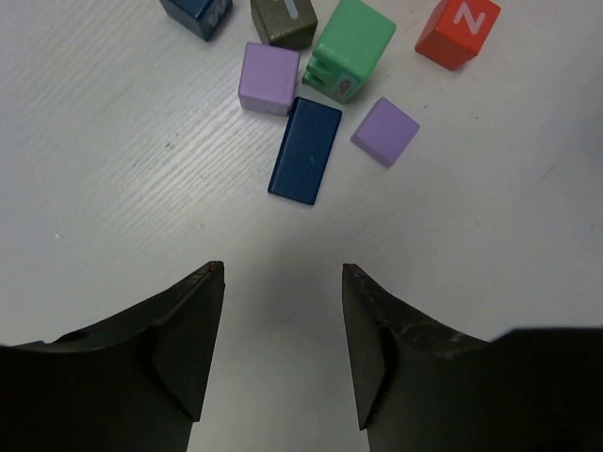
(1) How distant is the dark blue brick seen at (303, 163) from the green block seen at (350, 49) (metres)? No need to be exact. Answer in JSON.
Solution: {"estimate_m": 0.07}
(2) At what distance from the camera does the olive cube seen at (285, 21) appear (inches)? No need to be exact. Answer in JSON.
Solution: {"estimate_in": 8}
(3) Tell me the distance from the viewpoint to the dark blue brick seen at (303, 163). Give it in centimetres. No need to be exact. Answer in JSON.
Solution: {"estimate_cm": 22}
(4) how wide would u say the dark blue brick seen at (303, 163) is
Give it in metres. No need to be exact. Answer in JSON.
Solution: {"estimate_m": 0.03}
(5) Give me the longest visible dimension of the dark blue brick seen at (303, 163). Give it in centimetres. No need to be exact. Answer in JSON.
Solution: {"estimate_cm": 6}
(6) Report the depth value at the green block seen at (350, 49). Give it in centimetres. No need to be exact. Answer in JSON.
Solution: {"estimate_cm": 17}
